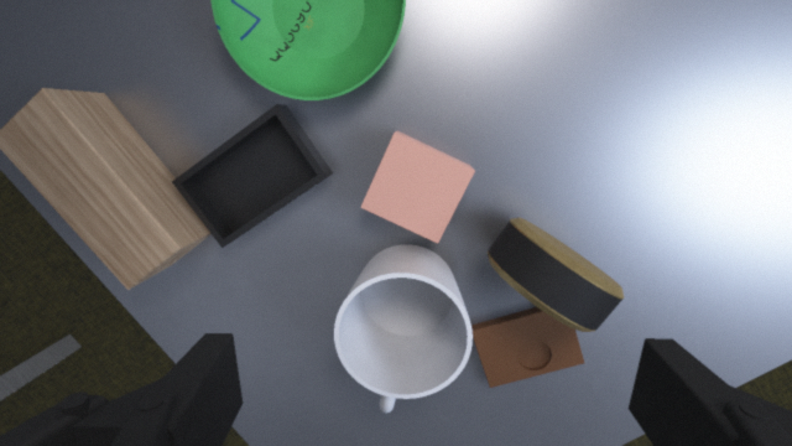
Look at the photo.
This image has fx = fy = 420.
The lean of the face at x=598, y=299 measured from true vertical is 71 degrees.
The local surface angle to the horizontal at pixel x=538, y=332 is 0 degrees.
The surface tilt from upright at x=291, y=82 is 44 degrees.
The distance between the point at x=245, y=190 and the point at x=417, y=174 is 0.137m.
